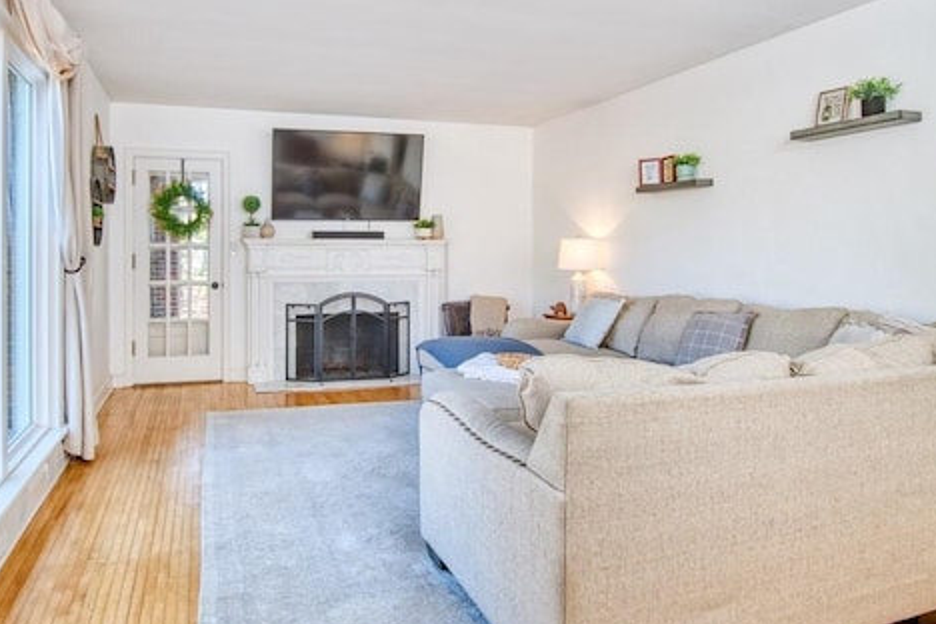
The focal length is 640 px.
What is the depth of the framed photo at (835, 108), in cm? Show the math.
Edge pixels: (833, 88), (833, 123)
Physical size ≈ 19.1 cm
Apparent size = 123 - 88 = 35 px
Depth = focal length × physical size / apparent size = 640 × 19.1 / 35 = 349.3 cm
